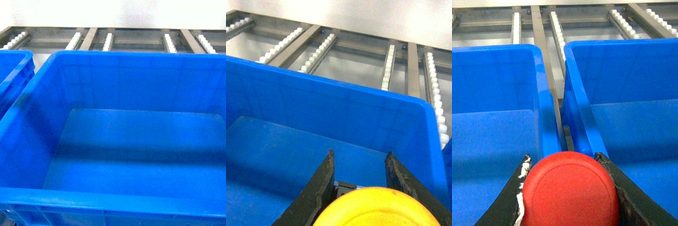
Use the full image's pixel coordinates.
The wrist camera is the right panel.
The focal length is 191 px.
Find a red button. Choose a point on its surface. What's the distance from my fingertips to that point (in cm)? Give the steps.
Where the fingertips would meet: at (563, 162), depth ~ 10.0 cm
Red button: at (568, 192), depth ~ 6.6 cm
Ahead = object depth - fingertip depth = 6.6 - 10.0 = -3.4 cm
Right of the fingertips ~ -0.1 cm
Down from the fingertips ~ 0.3 cm
Straight-line distance = sqrt(ahead**2 + right**2 + down**2) = sqrt((-3.4)**2 + (-0.1)**2 + 0.3**2) = 3.4 cm
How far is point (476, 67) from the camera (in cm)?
33.8
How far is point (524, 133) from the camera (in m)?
0.398
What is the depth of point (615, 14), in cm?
85.9
